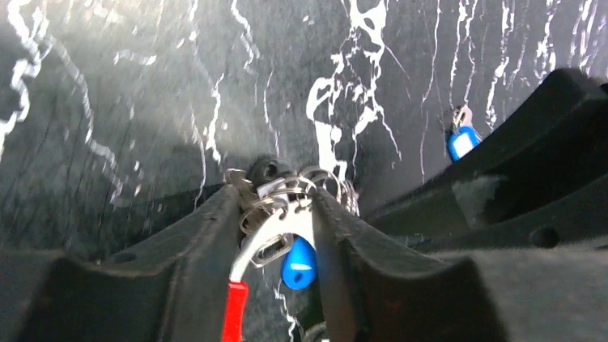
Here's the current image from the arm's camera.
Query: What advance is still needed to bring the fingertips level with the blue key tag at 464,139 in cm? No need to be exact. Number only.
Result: 9
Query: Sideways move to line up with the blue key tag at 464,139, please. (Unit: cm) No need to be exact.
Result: 14 right
